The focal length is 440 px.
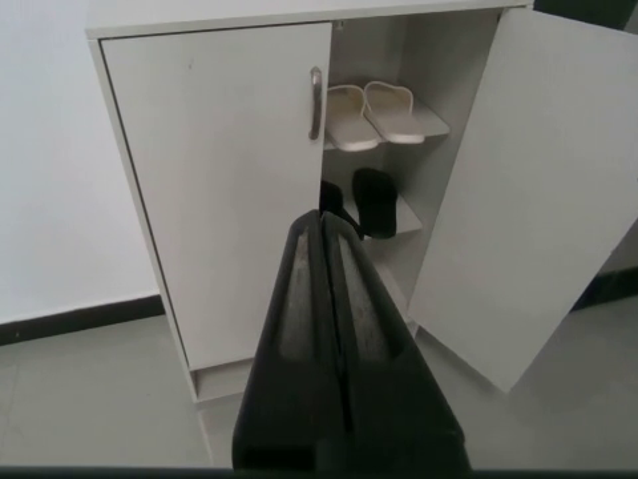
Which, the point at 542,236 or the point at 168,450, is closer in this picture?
the point at 542,236

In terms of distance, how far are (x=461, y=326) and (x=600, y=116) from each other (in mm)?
424

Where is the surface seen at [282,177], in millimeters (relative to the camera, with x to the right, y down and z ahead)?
(-47, -79, 557)

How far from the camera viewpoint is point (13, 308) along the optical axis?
2.886 ft

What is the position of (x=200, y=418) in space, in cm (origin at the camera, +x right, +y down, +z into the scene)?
(-24.1, 36.1, 86.2)

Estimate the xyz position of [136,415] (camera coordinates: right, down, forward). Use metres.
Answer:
(-0.370, 0.356, 0.853)

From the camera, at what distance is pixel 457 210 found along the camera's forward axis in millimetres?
703

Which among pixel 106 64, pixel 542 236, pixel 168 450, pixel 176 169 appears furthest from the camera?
pixel 168 450

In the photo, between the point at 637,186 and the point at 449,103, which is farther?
the point at 449,103

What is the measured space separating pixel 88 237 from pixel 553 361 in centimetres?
106.3

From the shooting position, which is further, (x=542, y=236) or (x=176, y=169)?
(x=542, y=236)

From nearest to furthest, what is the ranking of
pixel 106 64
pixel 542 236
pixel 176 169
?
pixel 106 64 → pixel 176 169 → pixel 542 236

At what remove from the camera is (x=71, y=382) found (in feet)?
2.900

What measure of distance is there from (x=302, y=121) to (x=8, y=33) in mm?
441

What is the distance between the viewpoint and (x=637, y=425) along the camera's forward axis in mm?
983

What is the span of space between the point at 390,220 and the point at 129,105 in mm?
510

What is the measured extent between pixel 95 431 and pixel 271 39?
79.8 cm

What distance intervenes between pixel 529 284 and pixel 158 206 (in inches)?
21.19

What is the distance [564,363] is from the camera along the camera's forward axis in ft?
3.459

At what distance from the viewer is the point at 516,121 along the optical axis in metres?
0.582

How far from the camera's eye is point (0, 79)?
0.607m

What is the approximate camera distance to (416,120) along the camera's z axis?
0.708 meters

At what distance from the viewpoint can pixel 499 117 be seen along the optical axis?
595 mm
